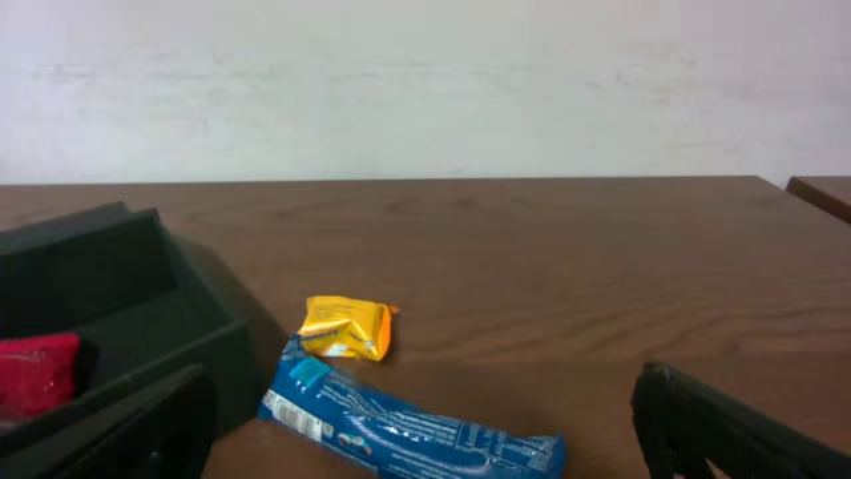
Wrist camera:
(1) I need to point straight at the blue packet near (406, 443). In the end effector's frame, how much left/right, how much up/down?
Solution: Left 0.8 cm, down 11.8 cm
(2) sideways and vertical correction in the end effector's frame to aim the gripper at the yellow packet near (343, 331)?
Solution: Left 5.7 cm, down 11.8 cm
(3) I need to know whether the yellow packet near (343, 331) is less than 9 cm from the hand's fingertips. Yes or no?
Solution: No
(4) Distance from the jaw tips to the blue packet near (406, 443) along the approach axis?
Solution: 8.6 cm
